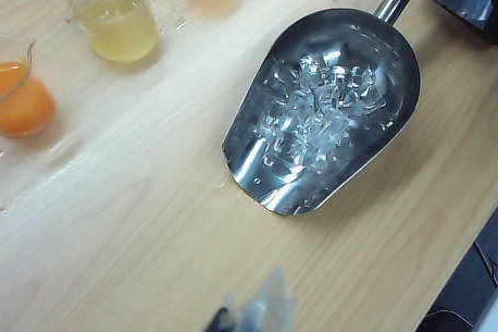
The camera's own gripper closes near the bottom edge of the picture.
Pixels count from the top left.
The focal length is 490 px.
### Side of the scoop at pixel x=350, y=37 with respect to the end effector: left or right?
Right

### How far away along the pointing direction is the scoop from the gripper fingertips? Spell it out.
Thirty-two centimetres

